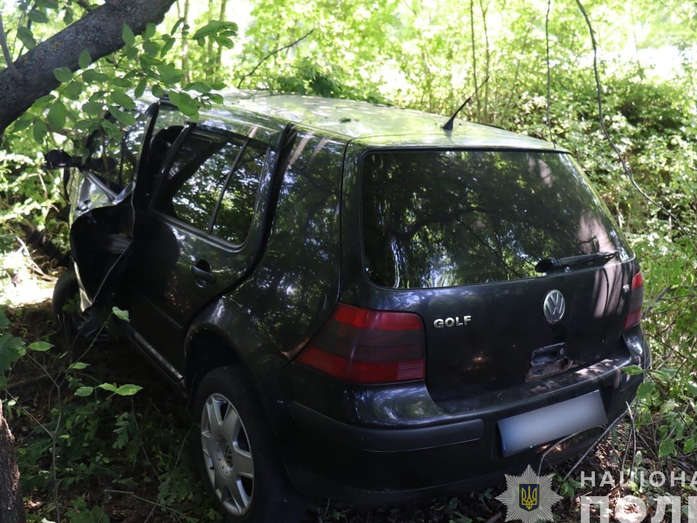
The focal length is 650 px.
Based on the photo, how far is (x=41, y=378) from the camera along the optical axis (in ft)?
13.3

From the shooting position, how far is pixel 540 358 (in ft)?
8.17

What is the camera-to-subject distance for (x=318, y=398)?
2.29 meters

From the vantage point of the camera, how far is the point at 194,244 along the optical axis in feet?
10.0

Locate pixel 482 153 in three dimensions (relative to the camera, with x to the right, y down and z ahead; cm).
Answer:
(54, -44, 262)

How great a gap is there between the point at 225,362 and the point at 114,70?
4.46 ft

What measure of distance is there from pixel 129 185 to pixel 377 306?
2.07 meters

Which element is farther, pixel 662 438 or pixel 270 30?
pixel 270 30

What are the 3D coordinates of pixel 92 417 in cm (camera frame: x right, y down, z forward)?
(-139, 84, 355)

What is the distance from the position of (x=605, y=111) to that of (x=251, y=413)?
6.33 metres

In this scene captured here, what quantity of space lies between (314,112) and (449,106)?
5.19m

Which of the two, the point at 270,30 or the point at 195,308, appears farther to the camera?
the point at 270,30

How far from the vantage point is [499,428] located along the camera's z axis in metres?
2.34

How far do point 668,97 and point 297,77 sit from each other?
4.81m

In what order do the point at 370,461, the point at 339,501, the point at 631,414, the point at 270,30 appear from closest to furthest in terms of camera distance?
the point at 370,461, the point at 339,501, the point at 631,414, the point at 270,30

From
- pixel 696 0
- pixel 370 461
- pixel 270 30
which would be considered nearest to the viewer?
pixel 370 461

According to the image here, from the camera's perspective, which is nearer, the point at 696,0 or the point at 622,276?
the point at 622,276

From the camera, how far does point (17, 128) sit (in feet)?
7.55

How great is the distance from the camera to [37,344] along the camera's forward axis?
7.02ft

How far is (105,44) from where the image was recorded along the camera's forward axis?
8.21ft

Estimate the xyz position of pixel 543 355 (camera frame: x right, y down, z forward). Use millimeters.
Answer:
(750, 360, 2491)

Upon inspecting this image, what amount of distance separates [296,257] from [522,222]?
0.90m

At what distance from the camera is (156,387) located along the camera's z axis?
3905 mm
